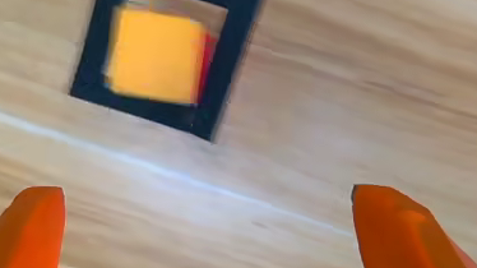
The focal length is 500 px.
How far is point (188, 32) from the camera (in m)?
0.238
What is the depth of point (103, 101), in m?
0.331
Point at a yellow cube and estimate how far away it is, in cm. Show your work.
Location: (157, 49)
Opposite edges: (111, 48), (202, 62)
Size in the image = sqrt((202 - 111)^2 + (62 - 48)^2) = 92 px
Real size: about 4.5 cm
Depth = focal length * real size / size in the image = 500 * 4.5 / 92 = 24.5 cm
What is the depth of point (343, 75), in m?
0.313
